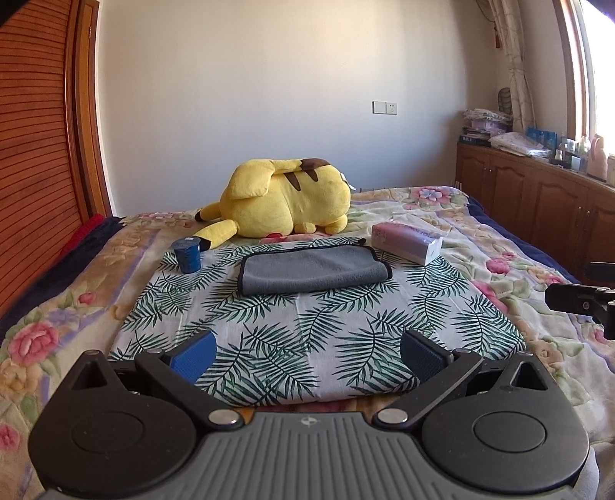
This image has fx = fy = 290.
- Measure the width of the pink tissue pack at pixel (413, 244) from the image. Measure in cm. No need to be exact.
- About 8cm.
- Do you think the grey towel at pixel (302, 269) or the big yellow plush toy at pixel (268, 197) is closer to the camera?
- The grey towel.
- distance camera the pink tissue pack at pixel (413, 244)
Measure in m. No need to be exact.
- About 0.61m.
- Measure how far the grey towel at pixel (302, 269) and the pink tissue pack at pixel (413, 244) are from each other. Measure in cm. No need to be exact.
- About 25cm.
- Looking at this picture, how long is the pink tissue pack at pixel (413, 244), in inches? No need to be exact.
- About 7in.
